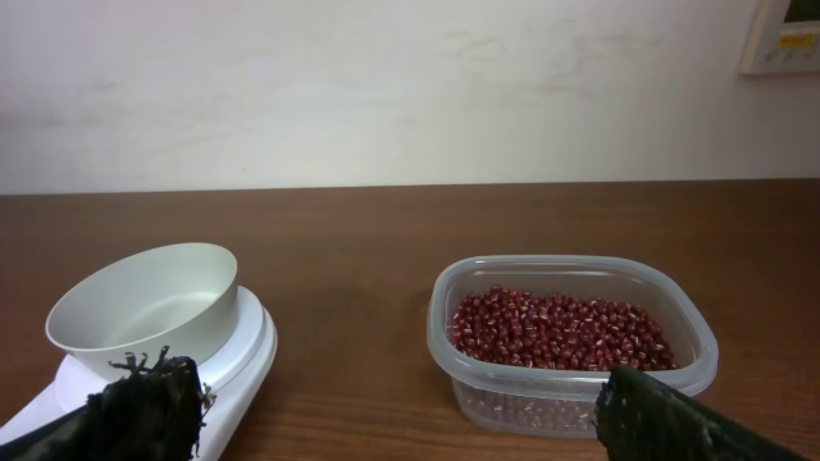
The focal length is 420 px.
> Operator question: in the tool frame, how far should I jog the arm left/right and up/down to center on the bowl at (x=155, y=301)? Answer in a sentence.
Go 20.6 cm to the left and 12.3 cm down.
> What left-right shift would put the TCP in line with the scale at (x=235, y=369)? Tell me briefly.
Just about 12.0 cm to the left.
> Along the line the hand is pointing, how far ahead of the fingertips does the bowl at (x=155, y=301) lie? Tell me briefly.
Close to 20.9 cm.
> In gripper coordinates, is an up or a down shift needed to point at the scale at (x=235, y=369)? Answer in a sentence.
It's down in the gripper's frame.
